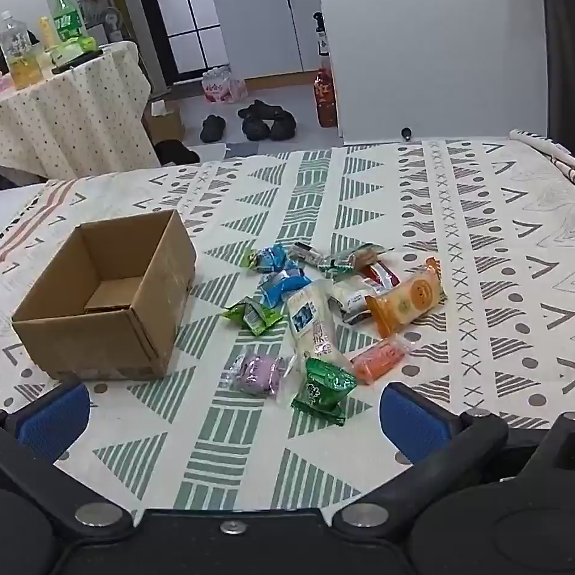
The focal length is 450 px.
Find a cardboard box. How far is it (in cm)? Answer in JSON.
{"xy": [124, 265], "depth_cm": 61.4}
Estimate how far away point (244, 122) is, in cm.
221.5
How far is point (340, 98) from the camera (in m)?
1.693
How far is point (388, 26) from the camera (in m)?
1.430
